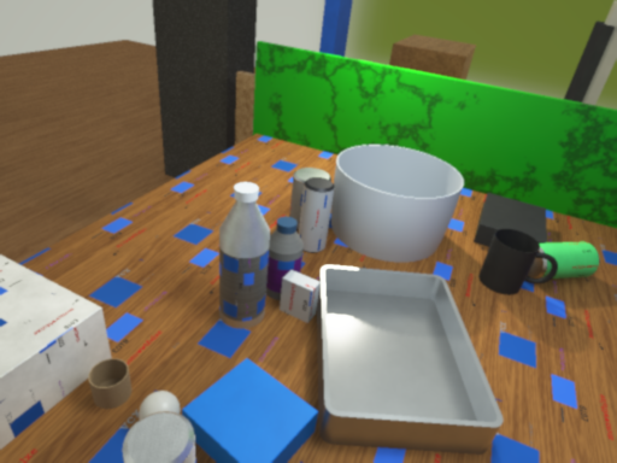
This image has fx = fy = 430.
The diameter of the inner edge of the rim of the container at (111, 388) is 40 mm.
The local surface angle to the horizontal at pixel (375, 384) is 0 deg.
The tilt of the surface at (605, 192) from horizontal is 90 deg.
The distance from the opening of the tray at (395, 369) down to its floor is 45 mm.
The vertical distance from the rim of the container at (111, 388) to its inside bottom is 33 mm.
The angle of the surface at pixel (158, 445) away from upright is 90 deg.
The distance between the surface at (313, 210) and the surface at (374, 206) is 105 mm.
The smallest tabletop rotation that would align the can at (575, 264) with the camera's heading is 74 deg.
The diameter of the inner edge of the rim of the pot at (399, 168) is 238 mm.
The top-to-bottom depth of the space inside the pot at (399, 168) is 137 mm.
